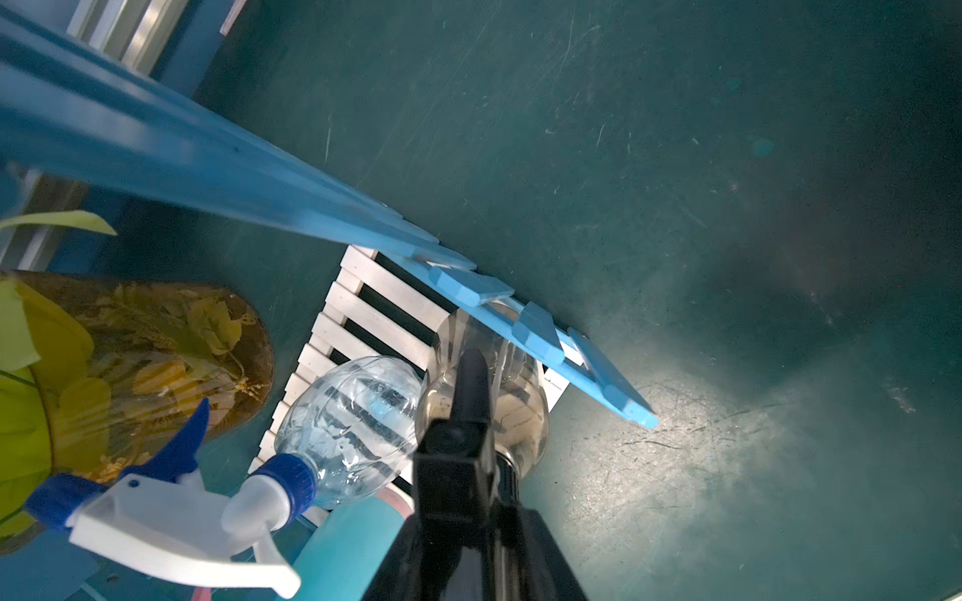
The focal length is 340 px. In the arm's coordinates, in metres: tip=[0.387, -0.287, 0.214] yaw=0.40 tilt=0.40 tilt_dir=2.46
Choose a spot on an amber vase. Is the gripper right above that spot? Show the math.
Amber vase: pixel (157, 353)
Going straight down, the gripper lands at: (521, 346)
Error right in the image ≈ -0.256 m
Error up in the image ≈ 0.006 m (measured parallel to the ground, though from here the point appears below the landing spot)
Image right, in the arm's axes = (cos(yaw), sin(yaw)) = (cos(0.40), sin(0.40)) = (0.921, 0.389)
Image up, in the arm's axes = (-sin(yaw), cos(yaw)) = (-0.389, 0.921)
Move = error right · image right + error up · image up = -0.256 · (0.921, 0.389) + 0.006 · (-0.389, 0.921) = (-0.238, -0.094) m
New position = tip + move = (0.387, -0.287) + (-0.238, -0.094) = (0.149, -0.381) m
Distance to move = √((-0.238)² + (-0.094)²) = 0.256 m
Lined up (within 0.02 m)? 0.256 ≥ 0.02, so no
